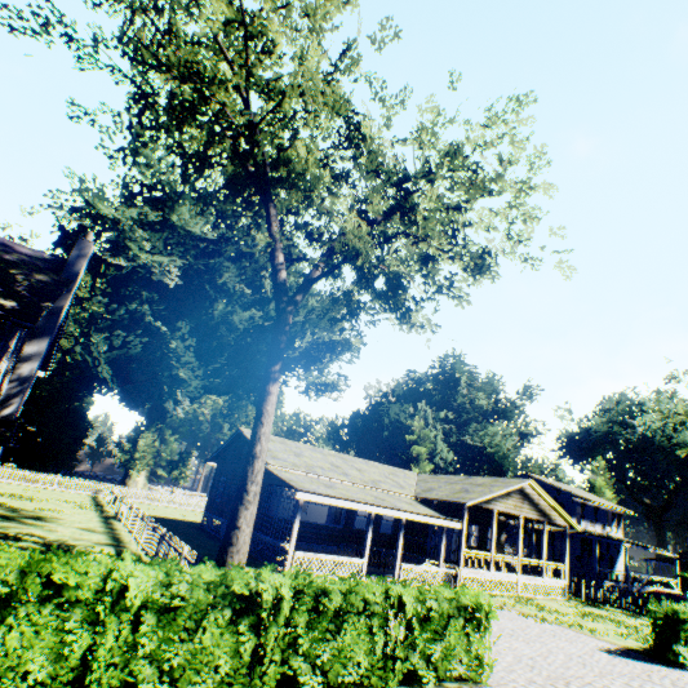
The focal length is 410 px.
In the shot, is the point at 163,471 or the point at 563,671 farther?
the point at 163,471

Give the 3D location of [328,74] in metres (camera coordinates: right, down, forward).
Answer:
(-0.43, -8.08, 12.79)

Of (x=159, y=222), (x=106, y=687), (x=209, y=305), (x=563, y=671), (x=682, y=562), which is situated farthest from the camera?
(x=682, y=562)

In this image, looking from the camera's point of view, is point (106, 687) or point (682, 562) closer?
point (106, 687)

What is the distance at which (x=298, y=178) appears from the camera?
16.8 meters

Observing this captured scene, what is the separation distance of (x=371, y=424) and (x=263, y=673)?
5732 centimetres

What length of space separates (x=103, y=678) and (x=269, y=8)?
512 inches

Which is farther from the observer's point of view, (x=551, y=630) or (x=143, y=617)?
(x=551, y=630)

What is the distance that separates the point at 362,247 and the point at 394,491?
57.7 ft

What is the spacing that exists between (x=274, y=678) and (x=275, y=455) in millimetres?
17119

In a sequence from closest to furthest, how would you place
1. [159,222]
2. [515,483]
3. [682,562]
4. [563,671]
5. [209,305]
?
[563,671], [515,483], [159,222], [209,305], [682,562]

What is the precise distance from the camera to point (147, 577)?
5.91 metres

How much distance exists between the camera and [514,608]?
1886 cm

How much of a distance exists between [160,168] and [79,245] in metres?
26.2

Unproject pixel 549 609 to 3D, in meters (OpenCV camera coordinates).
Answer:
(10.54, 13.63, 20.18)

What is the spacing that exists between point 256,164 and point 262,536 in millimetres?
16446

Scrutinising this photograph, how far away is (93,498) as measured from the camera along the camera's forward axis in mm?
35455

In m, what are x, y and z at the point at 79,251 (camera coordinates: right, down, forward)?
(-11.60, -4.04, 18.88)

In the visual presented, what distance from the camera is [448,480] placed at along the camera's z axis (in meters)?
28.9

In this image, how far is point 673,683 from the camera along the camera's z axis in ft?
36.2

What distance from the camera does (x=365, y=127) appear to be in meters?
14.8

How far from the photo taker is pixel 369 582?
7.80 m

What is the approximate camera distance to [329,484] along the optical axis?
21.7 metres
